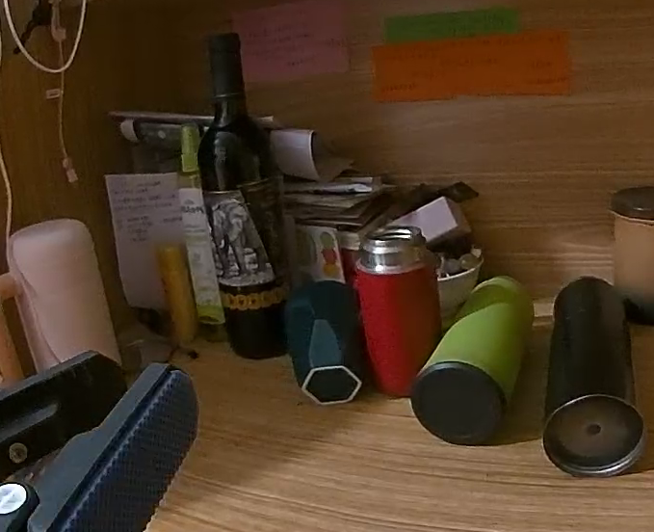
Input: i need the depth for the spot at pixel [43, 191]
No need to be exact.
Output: 53 centimetres
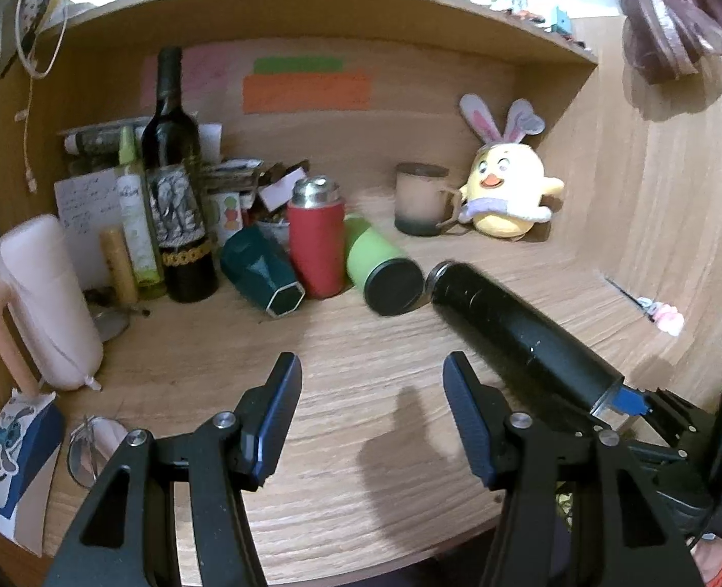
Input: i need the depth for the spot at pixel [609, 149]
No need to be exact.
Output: 34 centimetres
